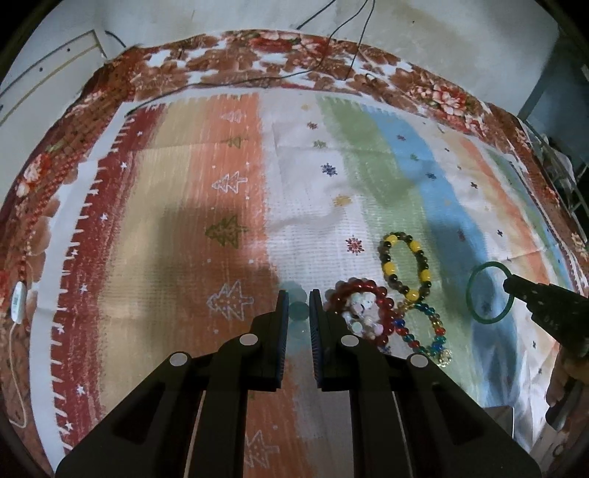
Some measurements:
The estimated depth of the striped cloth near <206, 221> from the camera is 22.0 centimeters.
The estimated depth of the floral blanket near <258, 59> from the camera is 45.7 centimeters.
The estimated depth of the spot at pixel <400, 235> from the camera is 25.7 centimeters.
